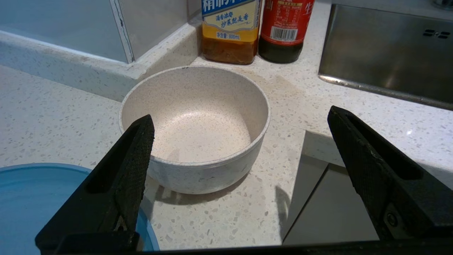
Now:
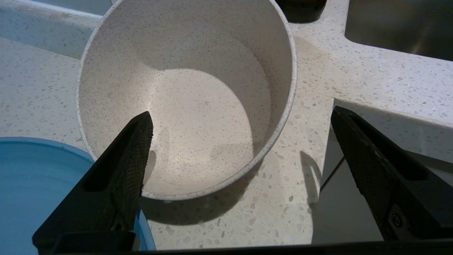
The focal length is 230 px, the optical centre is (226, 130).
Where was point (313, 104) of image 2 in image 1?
[288, 135]
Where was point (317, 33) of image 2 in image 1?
[295, 72]
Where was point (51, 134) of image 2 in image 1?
[69, 158]
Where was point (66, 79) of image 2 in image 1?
[81, 111]
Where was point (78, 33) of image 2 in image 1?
[93, 73]
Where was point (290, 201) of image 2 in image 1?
[265, 215]
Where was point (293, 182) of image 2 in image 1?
[268, 200]
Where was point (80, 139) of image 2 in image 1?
[94, 163]
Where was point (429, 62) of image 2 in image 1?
[383, 100]
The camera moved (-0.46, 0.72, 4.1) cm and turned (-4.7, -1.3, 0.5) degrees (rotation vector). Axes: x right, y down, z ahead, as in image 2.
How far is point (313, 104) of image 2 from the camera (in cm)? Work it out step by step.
In image 1: (288, 135)
Lens distortion: small
With the camera's turn undone = (288, 135) rotated by (4.7, 1.3, -0.5) degrees = (294, 116)
Disparity in x = 294 - 313 = -19 px
Pixels from centre = 294 - 226 = 68 px
Depth = (focal length * move right - pixels from centre * move ahead) / disparity = (230 * (-0.46) - 68 * 4.1) / (-19) = (-105.8 - 278.8) / (-19) = -384.6 / (-19) = 20.2 cm
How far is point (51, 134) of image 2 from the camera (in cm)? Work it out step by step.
In image 1: (69, 158)
Lens distortion: small
With the camera's turn undone = (69, 158) rotated by (4.7, 1.3, -0.5) degrees = (78, 140)
Disparity in x = 78 - 51 = 27 px
Pixels from centre = 78 - 226 = -148 px
Depth = (focal length * move right - pixels from centre * move ahead) / disparity = (230 * (-0.46) - (-148) * 4.1) / 27 = (-105.8 - (-606.8)) / 27 = 501 / 27 = 18.6 cm
